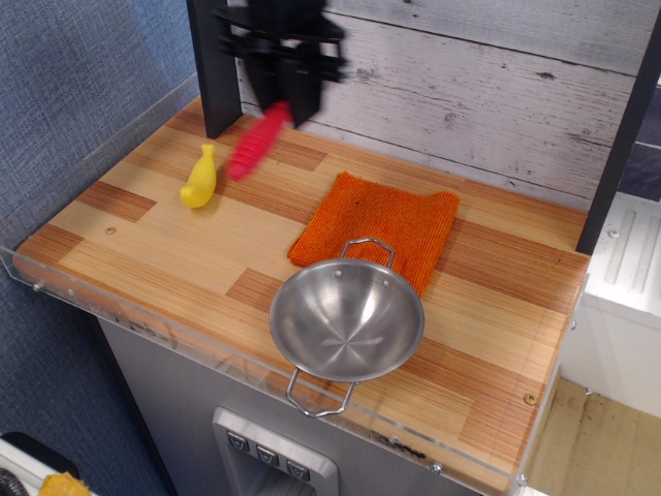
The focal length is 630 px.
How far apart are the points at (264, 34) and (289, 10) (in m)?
0.020
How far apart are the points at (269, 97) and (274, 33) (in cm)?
5.5
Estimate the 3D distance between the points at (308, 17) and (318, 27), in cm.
1.8
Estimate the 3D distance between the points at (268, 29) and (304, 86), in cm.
3.9
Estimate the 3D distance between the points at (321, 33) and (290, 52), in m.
0.028
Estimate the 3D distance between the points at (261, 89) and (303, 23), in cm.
5.5
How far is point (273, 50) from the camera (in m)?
0.395
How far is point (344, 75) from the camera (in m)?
0.375
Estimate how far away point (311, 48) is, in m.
0.381
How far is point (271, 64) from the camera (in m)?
0.401
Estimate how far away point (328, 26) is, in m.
0.366
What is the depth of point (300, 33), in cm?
36.5
